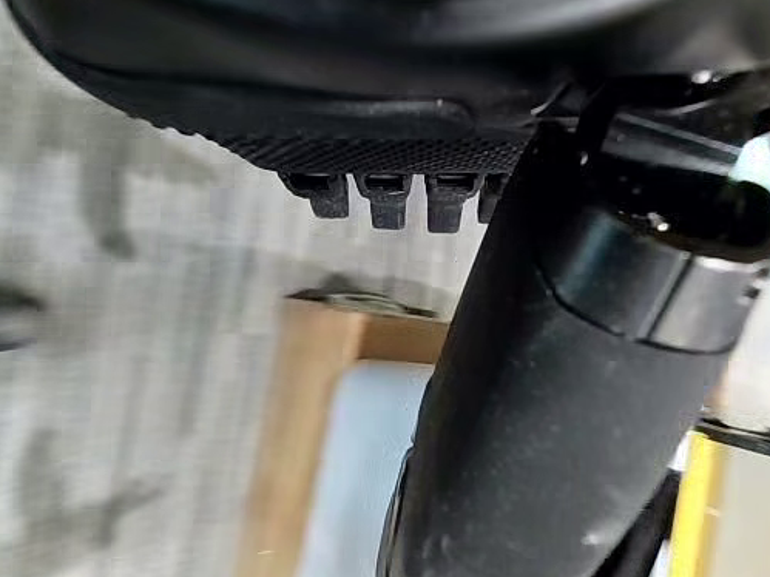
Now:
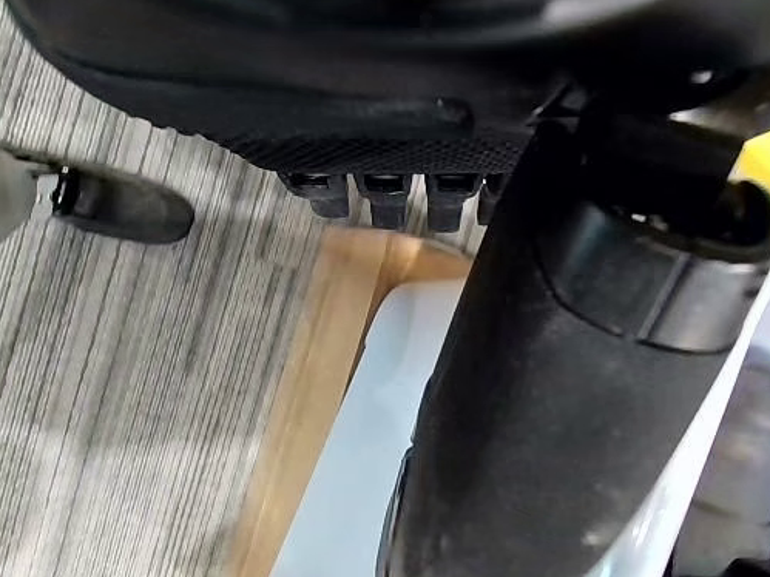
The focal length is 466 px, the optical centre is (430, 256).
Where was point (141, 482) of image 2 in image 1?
[163, 518]
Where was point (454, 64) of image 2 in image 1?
on the gripper
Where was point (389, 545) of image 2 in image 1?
on the gripper
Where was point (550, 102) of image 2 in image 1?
on the gripper
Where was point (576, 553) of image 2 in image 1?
on the gripper
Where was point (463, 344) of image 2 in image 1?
on the gripper
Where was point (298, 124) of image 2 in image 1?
on the gripper
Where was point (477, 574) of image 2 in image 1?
on the gripper
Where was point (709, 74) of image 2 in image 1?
on the gripper
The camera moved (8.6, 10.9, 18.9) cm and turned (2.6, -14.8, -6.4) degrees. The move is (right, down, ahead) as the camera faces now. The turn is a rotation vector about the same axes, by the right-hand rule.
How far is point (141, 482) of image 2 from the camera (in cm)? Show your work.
Match in image 1: (163, 518)
Lens distortion: small
Corrected for the turn = (163, 518) rotated by (-2.6, 14.8, 6.4) degrees = (276, 493)
Disparity in x = 276 − 141 = 135 px
Pixels from centre = 276 − 430 = -154 px
Depth = (focal length × move right − pixels from centre × move ahead) / disparity = (466 × 8.6 − (-154) × 18.9) / 135 = (4007.6 − (-2910.6)) / 135 = 6918.2 / 135 = 51.2 cm
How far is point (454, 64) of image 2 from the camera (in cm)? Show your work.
Match in image 1: it moves with the camera, so can't triangulate
Estimated depth ≈ 5.2 cm
